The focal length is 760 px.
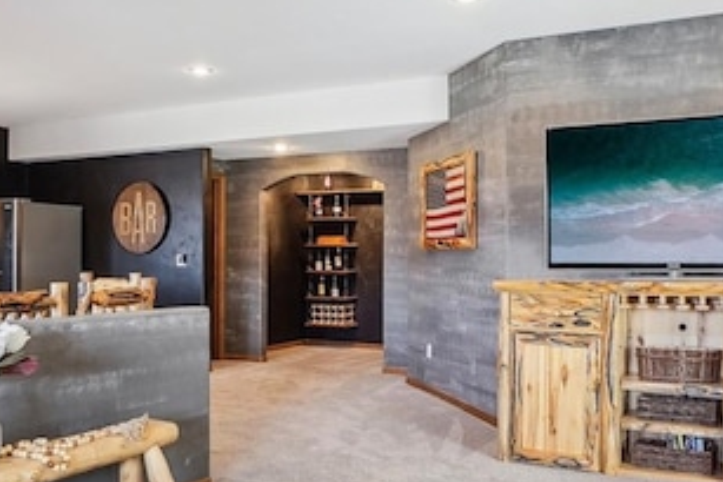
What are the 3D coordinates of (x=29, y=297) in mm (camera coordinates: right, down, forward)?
(-1970, 340, 4575)

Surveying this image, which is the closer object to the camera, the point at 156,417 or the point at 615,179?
the point at 156,417

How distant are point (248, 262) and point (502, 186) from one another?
168 inches

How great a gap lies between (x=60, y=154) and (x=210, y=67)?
303 centimetres

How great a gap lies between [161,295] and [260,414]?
9.03 feet

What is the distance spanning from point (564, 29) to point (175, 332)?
115 inches

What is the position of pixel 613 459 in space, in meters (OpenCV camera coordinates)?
(1.34, 1.16, 3.94)

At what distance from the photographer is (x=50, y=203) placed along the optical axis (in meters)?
8.28

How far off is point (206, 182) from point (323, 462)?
158 inches

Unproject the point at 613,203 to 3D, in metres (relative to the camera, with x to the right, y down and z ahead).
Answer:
(1.50, -0.22, 4.45)

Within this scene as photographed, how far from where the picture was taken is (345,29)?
4.70m

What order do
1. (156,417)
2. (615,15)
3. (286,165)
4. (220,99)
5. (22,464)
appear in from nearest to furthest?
1. (22,464)
2. (156,417)
3. (615,15)
4. (220,99)
5. (286,165)

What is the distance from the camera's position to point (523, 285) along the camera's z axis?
4.19m

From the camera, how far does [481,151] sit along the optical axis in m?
5.27

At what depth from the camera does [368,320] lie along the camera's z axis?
952 cm

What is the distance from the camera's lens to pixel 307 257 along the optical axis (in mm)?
9811

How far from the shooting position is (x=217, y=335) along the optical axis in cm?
848

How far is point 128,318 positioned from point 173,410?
1.65ft

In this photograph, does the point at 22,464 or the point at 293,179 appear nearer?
the point at 22,464

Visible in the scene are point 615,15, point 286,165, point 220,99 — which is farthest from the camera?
point 286,165

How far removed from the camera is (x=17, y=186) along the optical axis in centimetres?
841

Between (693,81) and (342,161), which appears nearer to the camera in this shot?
(693,81)

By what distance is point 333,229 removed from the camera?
9865mm
